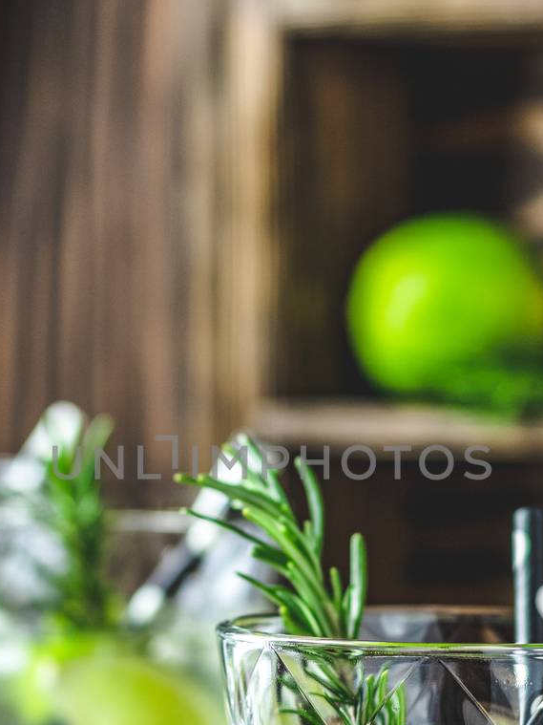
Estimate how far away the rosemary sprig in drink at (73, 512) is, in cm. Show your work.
Edge pixels: (82, 419), (83, 633)
Physical size: about 4.8 cm
Size in pixels = sqrt((83 - 82)^2 + (633 - 419)^2) = 214 px
Focal length: about 3780 px
Distance from the camera = focal length * physical size / size in pixels = 3780 * 4.8 / 214 = 84.8 cm
